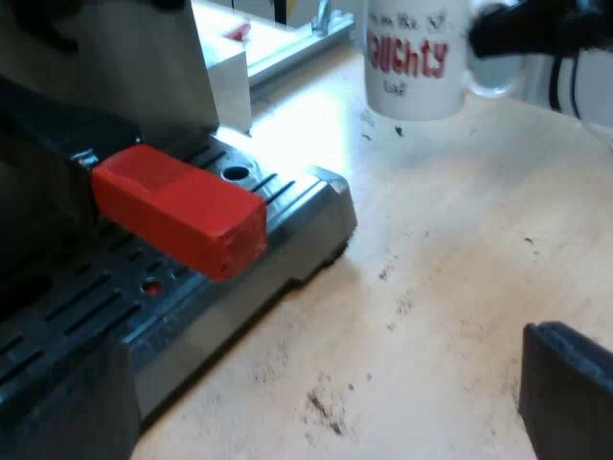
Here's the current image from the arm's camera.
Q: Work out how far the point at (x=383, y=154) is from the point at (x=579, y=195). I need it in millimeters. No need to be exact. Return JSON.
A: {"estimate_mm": 169}
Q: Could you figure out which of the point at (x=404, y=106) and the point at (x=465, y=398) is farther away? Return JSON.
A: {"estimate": "point at (x=404, y=106)"}
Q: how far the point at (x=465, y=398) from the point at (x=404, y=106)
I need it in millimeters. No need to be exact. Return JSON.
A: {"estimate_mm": 211}
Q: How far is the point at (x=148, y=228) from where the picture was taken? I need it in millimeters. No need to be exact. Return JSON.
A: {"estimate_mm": 154}
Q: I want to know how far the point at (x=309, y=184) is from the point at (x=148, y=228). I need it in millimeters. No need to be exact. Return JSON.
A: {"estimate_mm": 245}
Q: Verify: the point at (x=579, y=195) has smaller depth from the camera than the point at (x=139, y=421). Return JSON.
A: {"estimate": false}
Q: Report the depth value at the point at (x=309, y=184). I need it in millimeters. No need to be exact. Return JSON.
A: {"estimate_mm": 393}
